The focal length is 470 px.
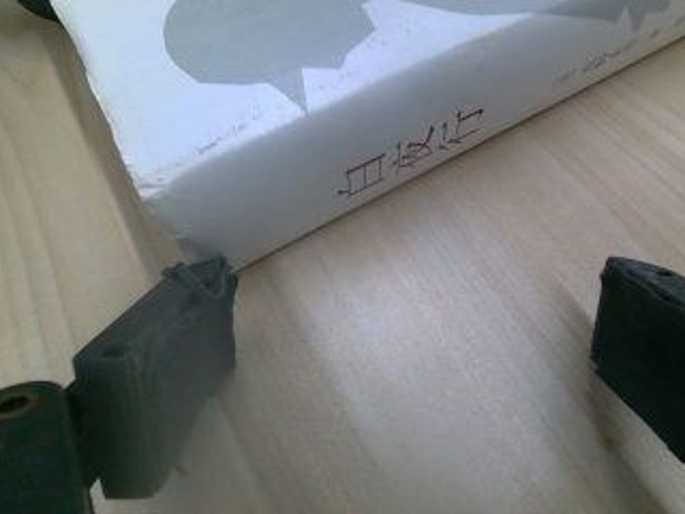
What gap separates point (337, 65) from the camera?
3.52 inches

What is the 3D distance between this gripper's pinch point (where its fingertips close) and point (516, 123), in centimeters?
6.1

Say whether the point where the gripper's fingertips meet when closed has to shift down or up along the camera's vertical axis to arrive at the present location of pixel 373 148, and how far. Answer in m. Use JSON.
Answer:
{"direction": "up", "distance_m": 0.029}

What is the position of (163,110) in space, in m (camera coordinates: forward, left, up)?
(0.086, 0.032, 0.027)

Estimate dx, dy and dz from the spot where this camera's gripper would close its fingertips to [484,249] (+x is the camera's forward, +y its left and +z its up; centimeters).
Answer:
(0.1, -1.9, 0.8)

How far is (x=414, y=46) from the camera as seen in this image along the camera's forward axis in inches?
3.60

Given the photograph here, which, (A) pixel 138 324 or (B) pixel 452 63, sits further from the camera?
(B) pixel 452 63

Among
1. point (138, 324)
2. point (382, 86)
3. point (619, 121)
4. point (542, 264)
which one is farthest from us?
point (619, 121)

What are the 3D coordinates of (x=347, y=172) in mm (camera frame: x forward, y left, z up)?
(99, -1, 18)

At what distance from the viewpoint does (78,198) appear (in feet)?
0.424

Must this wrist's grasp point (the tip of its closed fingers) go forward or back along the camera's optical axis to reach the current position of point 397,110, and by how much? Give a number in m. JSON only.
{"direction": "back", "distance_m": 0.019}

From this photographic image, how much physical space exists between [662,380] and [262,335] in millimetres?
77

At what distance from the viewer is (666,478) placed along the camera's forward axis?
0.086 metres

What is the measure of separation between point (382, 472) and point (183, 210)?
0.203 feet

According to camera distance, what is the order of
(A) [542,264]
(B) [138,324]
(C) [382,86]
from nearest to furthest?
(B) [138,324] < (C) [382,86] < (A) [542,264]

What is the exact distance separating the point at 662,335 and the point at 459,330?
0.137 feet

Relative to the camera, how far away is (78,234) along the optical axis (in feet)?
0.404

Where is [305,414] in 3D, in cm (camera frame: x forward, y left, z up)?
(9.7, 0.8, -3.2)

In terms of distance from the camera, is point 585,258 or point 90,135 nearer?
point 585,258

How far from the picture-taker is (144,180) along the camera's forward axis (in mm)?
79

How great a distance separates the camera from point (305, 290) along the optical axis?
0.111 metres

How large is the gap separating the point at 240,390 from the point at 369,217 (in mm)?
52

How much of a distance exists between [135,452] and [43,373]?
0.182 ft

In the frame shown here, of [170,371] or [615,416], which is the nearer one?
[170,371]

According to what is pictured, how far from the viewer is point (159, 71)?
0.298 ft

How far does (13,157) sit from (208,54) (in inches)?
3.23

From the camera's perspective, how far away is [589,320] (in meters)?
0.102
